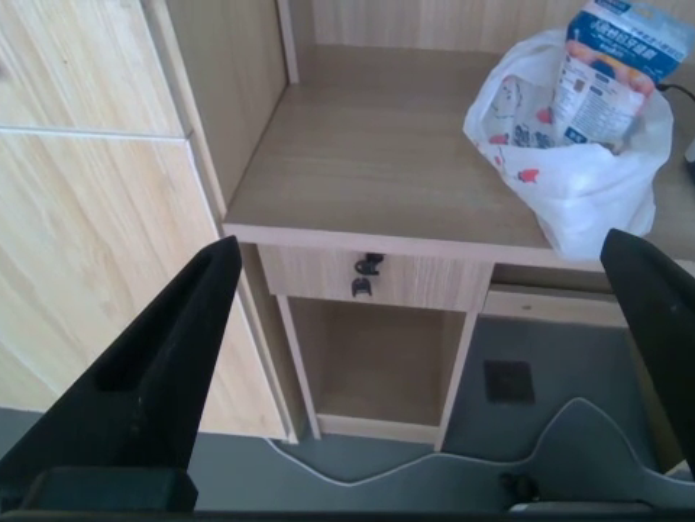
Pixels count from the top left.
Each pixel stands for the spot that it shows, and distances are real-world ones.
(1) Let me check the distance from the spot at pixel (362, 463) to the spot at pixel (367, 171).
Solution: Around 0.687 m, point to point.
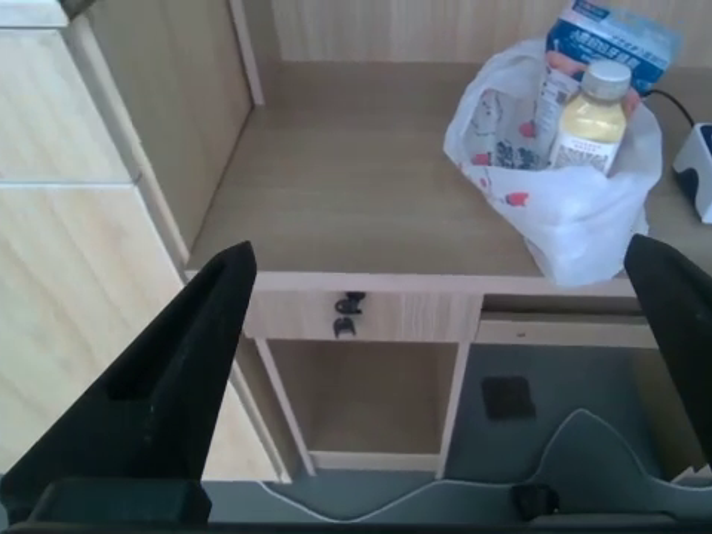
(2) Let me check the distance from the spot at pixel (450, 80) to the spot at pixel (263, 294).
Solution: Around 0.452 m, point to point.
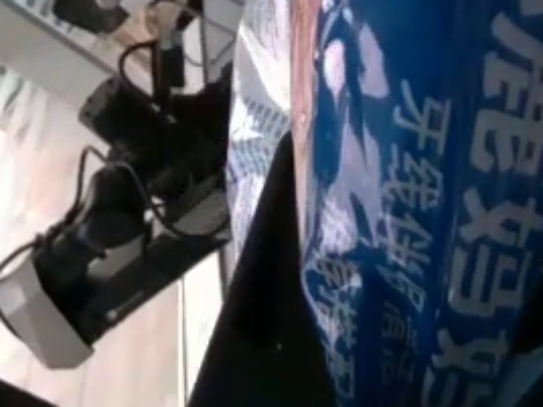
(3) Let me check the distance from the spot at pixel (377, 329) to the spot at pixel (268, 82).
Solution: Around 0.059 m, point to point.
